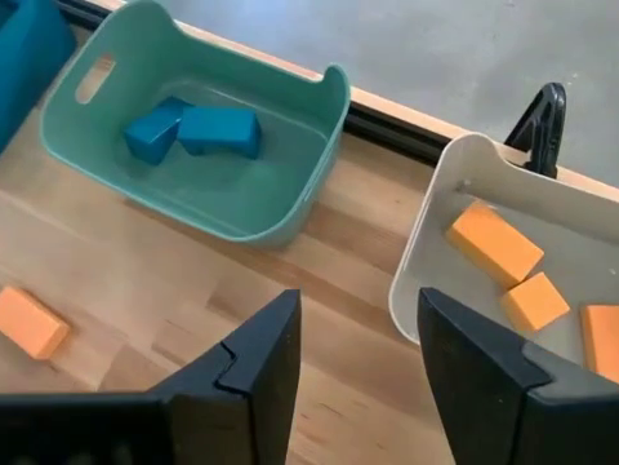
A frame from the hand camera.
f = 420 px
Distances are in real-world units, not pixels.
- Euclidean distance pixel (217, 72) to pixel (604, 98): 54 inches.
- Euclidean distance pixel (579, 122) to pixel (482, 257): 49 inches.
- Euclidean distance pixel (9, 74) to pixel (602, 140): 57 inches.
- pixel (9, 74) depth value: 15 inches.
